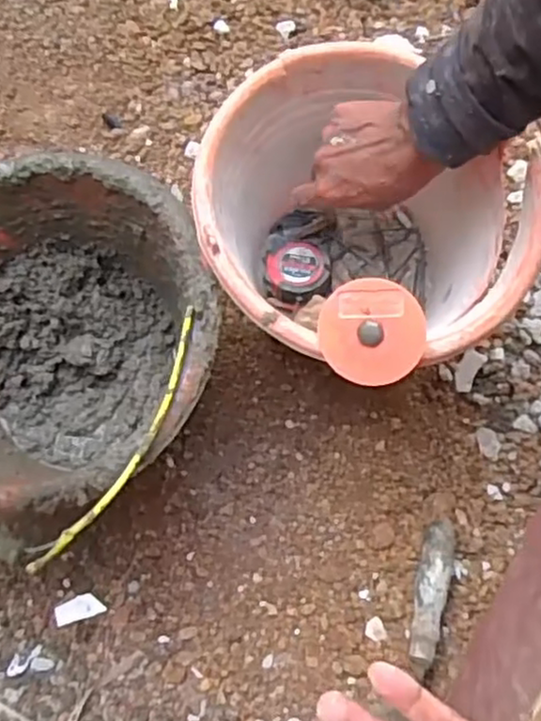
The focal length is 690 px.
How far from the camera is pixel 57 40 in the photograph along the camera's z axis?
821 millimetres

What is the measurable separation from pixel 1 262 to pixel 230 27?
411mm

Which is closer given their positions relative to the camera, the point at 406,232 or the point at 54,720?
the point at 54,720

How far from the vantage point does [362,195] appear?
1.916ft

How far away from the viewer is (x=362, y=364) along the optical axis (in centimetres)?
50.7

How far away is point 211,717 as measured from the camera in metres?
0.627

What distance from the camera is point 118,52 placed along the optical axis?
31.76 inches

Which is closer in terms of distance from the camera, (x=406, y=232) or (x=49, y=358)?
(x=49, y=358)

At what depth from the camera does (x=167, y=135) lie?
0.779 meters

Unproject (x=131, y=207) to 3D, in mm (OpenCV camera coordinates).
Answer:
(-120, -134, 589)

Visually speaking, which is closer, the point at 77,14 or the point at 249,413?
the point at 249,413

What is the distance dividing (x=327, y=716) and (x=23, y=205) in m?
0.478

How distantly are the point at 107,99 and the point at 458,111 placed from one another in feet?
1.523

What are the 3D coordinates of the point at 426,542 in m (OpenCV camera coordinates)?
(0.146, 0.168, 0.643)

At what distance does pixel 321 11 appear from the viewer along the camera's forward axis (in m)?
0.815

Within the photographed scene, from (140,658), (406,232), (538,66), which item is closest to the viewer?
(538,66)

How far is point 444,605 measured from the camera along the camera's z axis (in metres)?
0.619

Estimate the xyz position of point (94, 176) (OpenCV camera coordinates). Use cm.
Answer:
(-15.0, -15.8, 58.1)

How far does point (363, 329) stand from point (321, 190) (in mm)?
160

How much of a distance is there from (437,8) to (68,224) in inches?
20.67

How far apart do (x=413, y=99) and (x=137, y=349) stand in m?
0.349

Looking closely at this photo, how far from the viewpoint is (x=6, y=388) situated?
666 millimetres

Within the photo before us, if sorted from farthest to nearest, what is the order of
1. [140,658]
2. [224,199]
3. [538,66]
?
[140,658], [224,199], [538,66]
